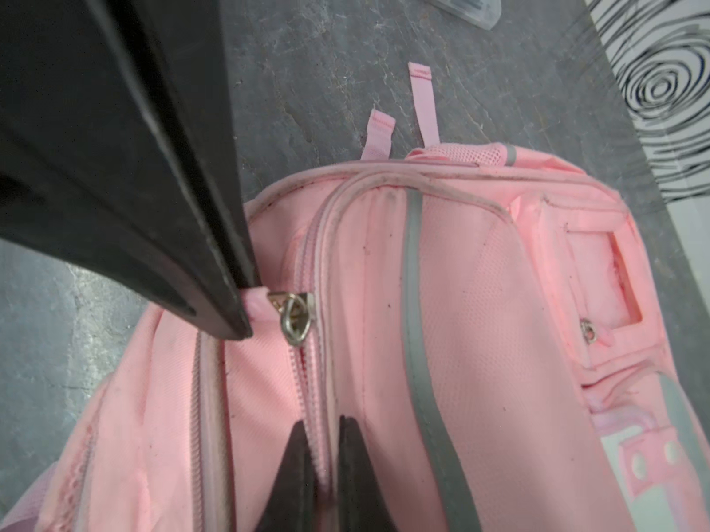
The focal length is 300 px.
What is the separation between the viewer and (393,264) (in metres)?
0.127

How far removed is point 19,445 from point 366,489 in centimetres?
22.5

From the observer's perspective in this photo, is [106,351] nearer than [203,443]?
No

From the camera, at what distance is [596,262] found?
0.832 ft

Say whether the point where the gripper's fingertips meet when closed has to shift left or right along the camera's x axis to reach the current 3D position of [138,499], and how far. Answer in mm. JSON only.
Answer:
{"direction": "left", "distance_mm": 66}

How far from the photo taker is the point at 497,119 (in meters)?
0.354

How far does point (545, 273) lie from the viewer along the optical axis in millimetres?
203

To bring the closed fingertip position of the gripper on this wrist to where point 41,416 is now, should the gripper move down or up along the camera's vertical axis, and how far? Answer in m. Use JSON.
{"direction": "down", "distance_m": 0.035}

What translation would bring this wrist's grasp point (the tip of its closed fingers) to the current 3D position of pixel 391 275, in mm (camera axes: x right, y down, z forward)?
(26, -46, 32)

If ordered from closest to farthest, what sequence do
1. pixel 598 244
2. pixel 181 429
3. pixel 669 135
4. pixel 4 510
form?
pixel 181 429, pixel 4 510, pixel 598 244, pixel 669 135

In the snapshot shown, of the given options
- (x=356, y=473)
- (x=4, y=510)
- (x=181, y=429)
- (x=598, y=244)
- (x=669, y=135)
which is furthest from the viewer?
(x=669, y=135)

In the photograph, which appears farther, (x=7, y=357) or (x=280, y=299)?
(x=7, y=357)

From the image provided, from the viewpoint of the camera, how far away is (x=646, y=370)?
0.248 metres

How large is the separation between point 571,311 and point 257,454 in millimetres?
205

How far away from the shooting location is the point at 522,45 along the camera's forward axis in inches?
15.63

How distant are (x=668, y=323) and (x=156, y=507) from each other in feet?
1.699

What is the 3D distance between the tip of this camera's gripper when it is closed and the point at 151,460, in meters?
0.064

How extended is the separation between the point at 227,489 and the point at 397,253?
9.7 cm

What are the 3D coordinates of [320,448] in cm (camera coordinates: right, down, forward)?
(-1.0, 4.5, 7.8)

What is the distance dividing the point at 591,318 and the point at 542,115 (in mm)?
261

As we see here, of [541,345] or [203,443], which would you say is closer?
[203,443]

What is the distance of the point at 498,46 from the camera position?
38.1 centimetres

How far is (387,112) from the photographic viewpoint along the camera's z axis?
11.78 inches

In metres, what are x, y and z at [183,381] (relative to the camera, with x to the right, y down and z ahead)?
(-0.058, 0.037, 0.094)

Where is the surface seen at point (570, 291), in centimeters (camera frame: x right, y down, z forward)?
(13.8, 1.5, 21.0)

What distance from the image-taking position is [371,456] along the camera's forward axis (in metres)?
0.100

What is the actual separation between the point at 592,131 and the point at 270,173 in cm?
41.7
